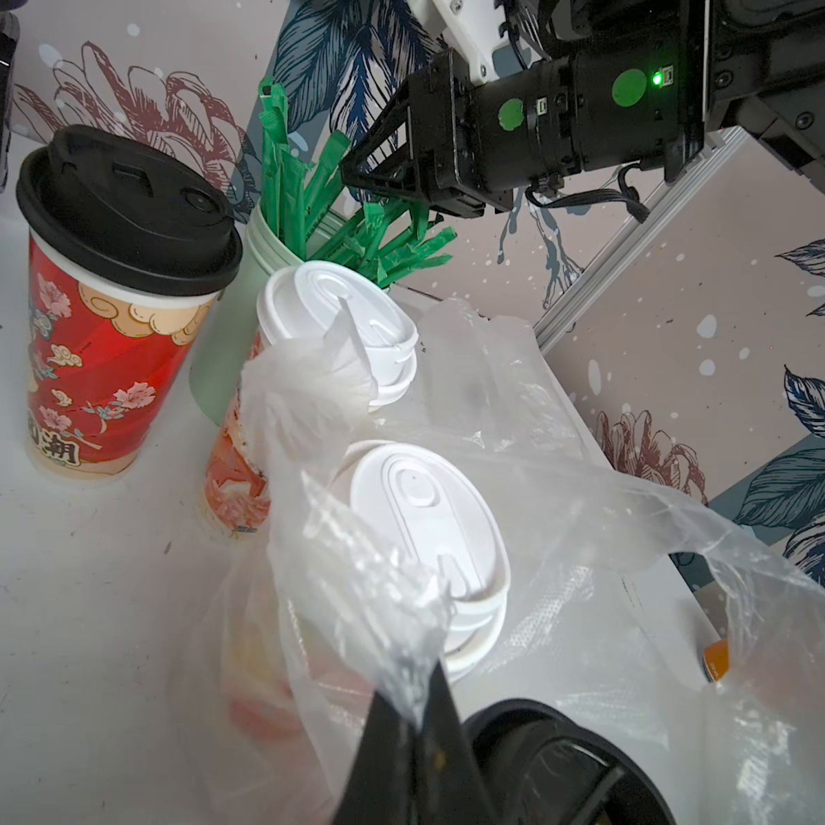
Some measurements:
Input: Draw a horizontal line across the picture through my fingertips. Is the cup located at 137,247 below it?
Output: No
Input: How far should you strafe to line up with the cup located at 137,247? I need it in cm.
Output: 10.7 cm left
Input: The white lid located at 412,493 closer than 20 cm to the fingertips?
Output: Yes
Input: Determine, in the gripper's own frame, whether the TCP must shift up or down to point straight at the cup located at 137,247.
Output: Up
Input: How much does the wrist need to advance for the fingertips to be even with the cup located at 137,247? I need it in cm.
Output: 12.9 cm
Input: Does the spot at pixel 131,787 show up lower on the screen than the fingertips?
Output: Yes
